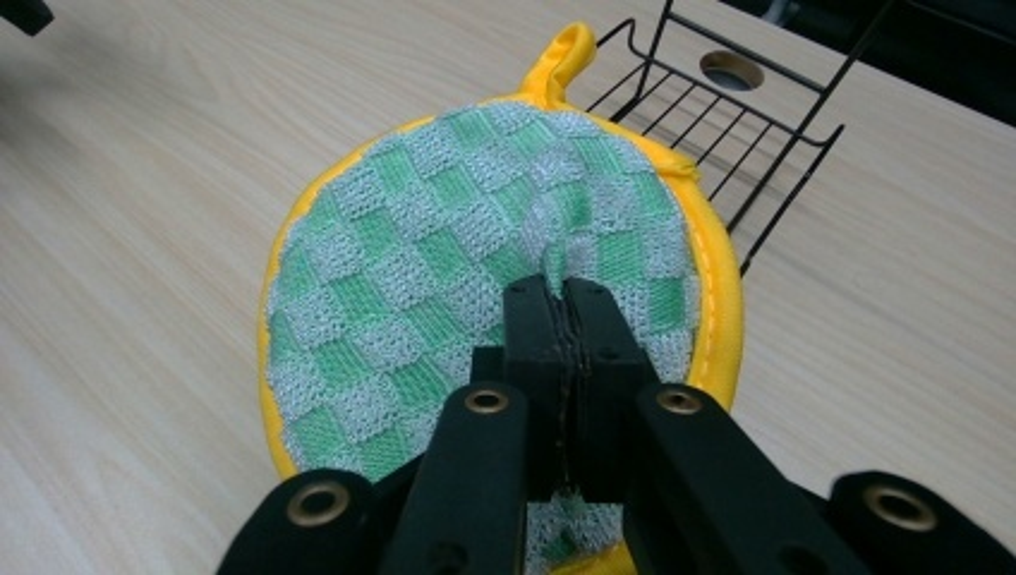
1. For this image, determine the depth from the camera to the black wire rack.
That's 34 centimetres.
